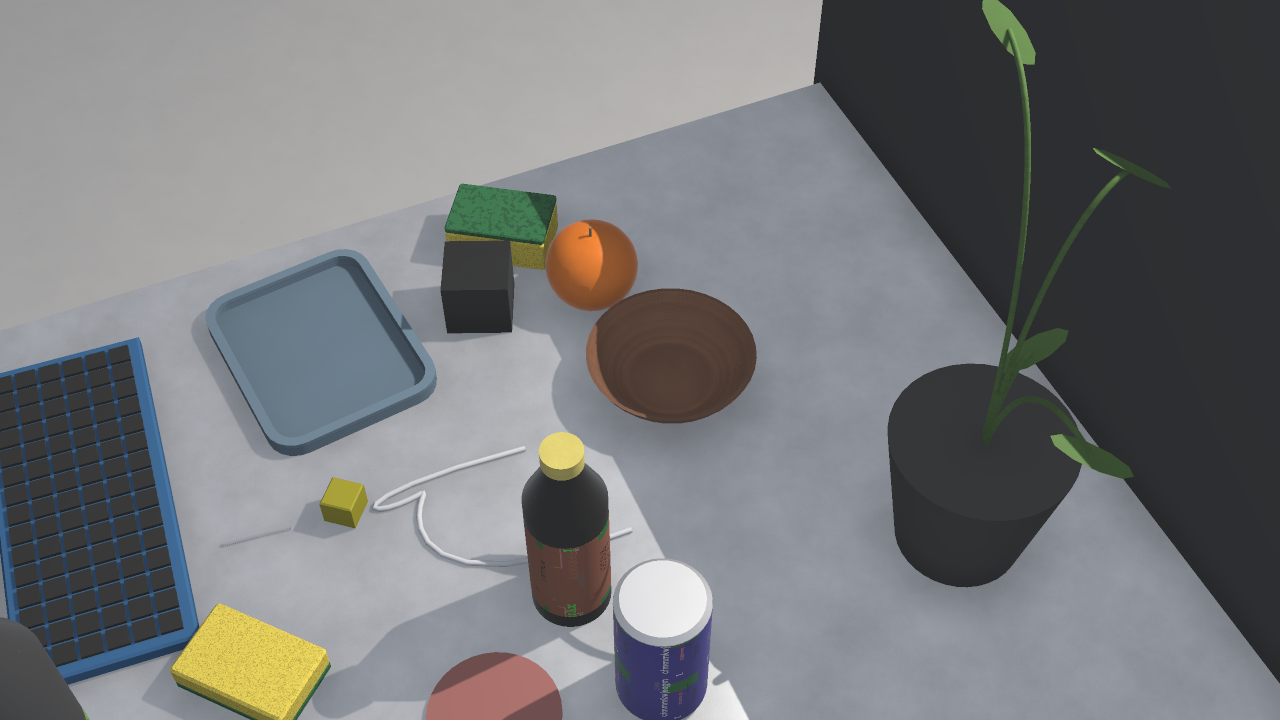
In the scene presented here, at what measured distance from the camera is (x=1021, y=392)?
43.94 inches

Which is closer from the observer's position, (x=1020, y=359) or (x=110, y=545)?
(x=1020, y=359)

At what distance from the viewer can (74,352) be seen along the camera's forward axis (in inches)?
51.21

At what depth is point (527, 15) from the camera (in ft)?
8.731

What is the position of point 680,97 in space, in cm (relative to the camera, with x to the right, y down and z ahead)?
(6.7, -43.2, 252.9)

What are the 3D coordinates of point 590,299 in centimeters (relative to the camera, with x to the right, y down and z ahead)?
(-4.1, -5.1, 128.7)

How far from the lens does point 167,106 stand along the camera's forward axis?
2.518m

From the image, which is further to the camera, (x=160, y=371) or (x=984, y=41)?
(x=160, y=371)

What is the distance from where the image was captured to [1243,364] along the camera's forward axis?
1027 millimetres

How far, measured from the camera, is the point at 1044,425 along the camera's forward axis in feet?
3.601

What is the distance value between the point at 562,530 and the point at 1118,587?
1.420 ft

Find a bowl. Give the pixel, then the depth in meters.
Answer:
[671,355], 1.292 meters

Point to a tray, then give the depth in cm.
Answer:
(320, 351), 129.7 cm

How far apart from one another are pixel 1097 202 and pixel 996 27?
125 millimetres

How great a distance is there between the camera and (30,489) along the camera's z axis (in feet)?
3.915

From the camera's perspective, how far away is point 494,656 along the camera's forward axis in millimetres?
1117

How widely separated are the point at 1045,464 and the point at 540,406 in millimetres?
412

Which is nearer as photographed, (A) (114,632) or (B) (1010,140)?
(A) (114,632)

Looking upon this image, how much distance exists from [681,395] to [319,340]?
0.312 m
